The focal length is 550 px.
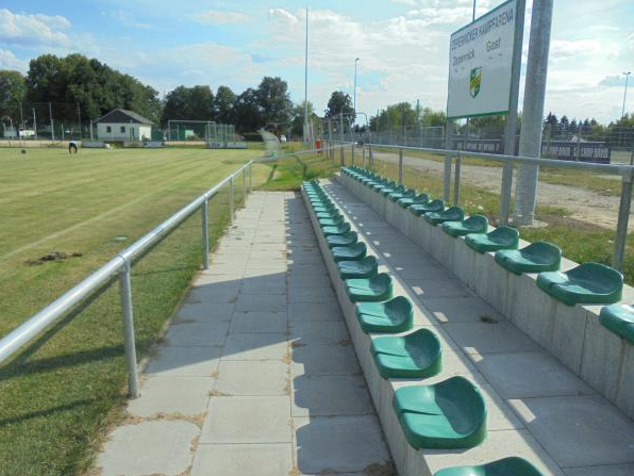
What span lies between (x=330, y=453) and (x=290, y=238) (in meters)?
6.14

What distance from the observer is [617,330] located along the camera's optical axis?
8.75 ft

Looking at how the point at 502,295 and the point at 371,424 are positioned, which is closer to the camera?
the point at 371,424

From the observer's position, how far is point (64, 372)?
3.87 metres

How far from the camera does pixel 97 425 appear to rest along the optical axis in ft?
10.2

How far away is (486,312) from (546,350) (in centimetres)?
80

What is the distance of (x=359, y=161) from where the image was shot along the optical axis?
20781 millimetres

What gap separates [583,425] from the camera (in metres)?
2.63

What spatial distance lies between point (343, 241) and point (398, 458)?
11.3ft

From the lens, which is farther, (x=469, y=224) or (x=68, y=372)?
(x=469, y=224)

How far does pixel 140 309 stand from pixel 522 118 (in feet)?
20.1

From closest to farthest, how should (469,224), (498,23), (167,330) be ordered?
(167,330), (469,224), (498,23)

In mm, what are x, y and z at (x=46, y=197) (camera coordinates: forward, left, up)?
(15008, 7397, 1105)

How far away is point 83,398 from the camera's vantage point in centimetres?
345

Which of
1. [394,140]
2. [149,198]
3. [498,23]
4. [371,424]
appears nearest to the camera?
[371,424]

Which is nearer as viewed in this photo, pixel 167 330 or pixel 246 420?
pixel 246 420

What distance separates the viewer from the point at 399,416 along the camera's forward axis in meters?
2.47

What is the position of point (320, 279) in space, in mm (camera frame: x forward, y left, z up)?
(6321, -43, -477)

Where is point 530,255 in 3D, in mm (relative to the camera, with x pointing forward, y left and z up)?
(4167, -1615, -129)

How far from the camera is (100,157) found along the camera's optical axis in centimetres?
3622

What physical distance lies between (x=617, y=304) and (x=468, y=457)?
1484 millimetres

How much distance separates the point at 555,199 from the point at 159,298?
633 cm

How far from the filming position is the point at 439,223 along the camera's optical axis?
5885 millimetres
